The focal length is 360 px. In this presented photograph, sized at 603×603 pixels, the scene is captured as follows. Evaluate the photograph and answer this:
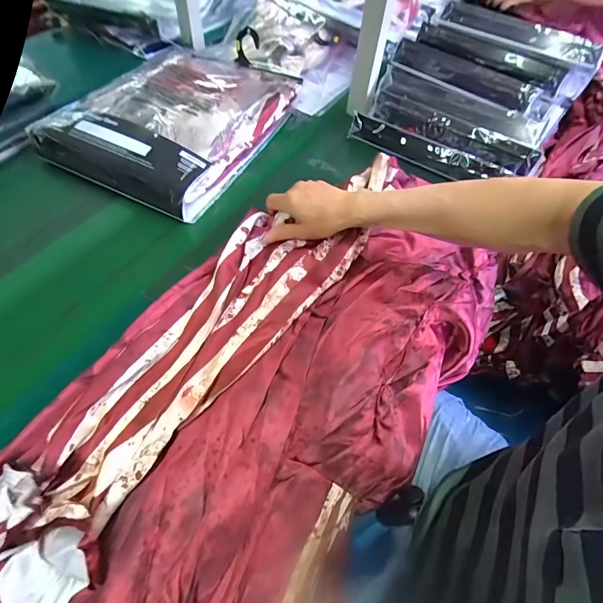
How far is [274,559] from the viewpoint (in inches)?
12.39

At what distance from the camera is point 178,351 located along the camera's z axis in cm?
41.4

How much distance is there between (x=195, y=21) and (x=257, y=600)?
3.373ft

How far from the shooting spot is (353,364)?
388 millimetres

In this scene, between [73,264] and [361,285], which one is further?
[73,264]

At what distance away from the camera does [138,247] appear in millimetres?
575

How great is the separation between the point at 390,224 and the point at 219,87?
434mm

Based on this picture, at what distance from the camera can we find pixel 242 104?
676 millimetres

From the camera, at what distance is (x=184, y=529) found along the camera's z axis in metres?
0.313

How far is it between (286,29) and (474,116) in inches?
19.13

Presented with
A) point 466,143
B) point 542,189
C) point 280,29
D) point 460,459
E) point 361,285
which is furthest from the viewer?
point 280,29

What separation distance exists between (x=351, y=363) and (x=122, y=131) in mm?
503

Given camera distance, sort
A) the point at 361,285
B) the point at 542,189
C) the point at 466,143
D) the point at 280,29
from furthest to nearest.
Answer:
the point at 280,29 > the point at 466,143 > the point at 361,285 > the point at 542,189

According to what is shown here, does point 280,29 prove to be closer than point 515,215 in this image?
No

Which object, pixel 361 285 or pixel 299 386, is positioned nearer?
pixel 299 386

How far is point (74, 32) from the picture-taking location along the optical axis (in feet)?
2.849

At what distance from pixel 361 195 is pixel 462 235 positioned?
0.445 ft

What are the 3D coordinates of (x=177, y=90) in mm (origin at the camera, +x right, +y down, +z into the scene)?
(-216, -368, 627)

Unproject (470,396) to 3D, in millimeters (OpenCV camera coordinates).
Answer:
(577, 326, 1226)

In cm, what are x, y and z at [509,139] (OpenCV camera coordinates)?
(34.5, -26.8, 59.5)

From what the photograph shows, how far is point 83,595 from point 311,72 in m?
0.947

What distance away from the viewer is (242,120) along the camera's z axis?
630 millimetres

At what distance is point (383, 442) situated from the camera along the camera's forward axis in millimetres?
364
